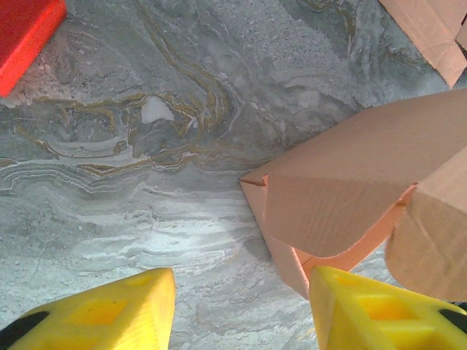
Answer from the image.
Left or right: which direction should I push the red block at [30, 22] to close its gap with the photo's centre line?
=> Right.
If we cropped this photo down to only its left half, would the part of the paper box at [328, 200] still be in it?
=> No.
